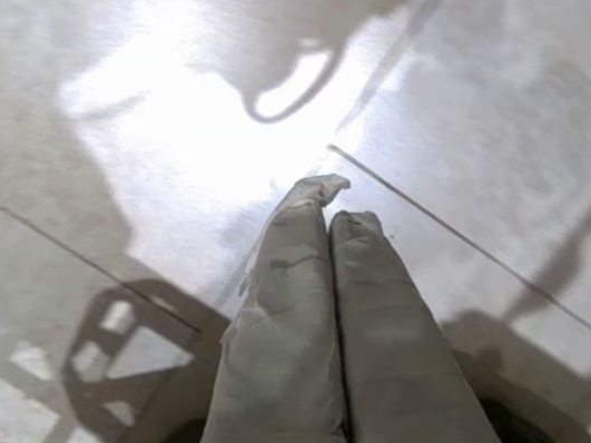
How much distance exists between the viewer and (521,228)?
0.680 m

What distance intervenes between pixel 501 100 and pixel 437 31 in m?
0.084

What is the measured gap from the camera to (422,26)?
2.077ft

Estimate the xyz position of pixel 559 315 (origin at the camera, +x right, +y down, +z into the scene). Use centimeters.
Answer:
(25.2, 9.1, 70.0)

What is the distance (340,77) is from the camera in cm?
63.6

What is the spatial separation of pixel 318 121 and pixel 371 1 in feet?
0.357

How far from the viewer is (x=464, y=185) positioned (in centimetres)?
66.8

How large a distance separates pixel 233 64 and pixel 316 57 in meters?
0.072

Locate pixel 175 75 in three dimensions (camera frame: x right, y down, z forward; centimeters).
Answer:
(-10.5, -12.5, 62.4)

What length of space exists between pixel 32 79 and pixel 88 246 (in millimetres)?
154

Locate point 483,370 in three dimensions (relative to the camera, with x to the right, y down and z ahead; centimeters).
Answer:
(18.1, 14.5, 70.0)

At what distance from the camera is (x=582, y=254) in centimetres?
68.9

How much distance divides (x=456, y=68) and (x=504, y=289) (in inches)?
8.32

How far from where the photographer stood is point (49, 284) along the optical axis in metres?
0.663

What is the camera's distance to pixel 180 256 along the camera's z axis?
66.1 cm

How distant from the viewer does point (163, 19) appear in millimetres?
614

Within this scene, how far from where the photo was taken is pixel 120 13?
61.0 cm

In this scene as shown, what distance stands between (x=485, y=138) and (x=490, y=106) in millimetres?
28
